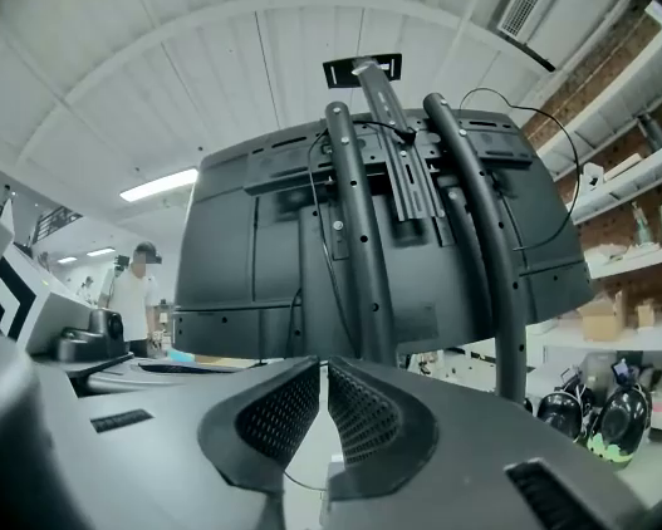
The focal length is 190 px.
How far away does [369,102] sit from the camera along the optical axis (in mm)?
370

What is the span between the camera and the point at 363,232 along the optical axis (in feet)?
0.85

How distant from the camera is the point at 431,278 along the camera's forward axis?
0.32 metres

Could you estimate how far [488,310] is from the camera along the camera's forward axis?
11.24 inches

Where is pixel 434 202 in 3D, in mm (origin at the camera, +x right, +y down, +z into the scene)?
(180, -108, 303)

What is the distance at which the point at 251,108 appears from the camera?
4.715 feet

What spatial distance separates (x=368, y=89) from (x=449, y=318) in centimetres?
55.2

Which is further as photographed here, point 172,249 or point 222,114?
point 172,249

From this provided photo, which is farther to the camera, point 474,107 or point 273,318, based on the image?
point 474,107

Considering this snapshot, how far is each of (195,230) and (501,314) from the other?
0.73 metres

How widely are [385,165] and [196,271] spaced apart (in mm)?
524

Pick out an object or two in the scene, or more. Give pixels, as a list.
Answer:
- thin wire (305,486)

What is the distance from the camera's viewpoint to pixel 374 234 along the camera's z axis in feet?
0.86

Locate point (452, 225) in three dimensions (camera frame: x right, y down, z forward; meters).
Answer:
(0.239, -0.077, 0.335)

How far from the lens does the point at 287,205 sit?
0.44m

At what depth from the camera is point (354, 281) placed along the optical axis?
262mm

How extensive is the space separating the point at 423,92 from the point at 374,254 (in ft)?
6.94

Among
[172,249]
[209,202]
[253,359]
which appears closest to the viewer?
[253,359]
